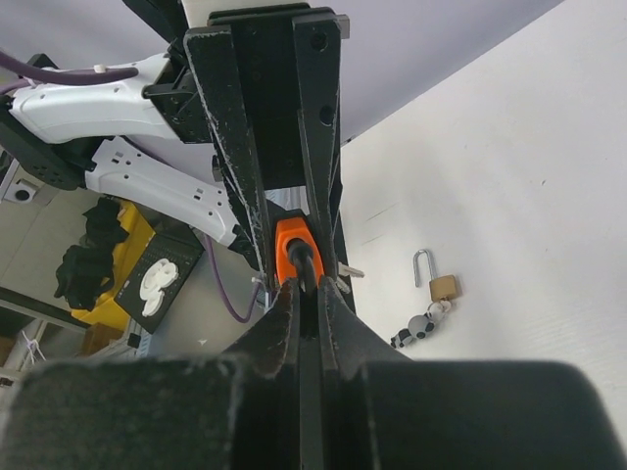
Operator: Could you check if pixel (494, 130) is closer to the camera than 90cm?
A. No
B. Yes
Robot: B
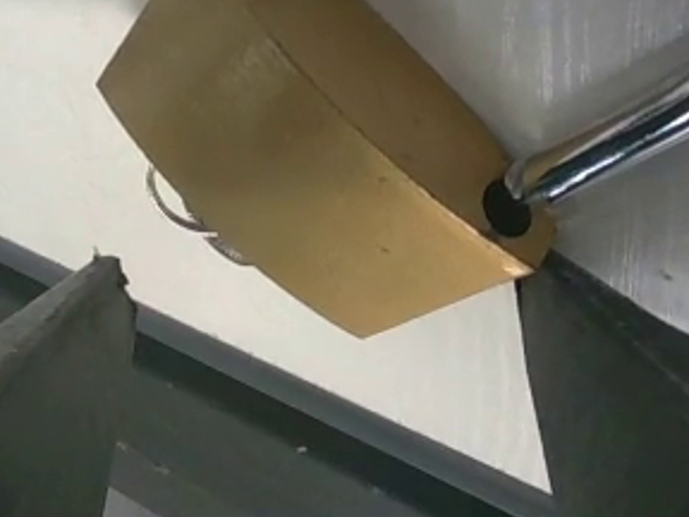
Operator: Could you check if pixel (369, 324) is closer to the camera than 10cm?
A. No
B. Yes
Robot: A
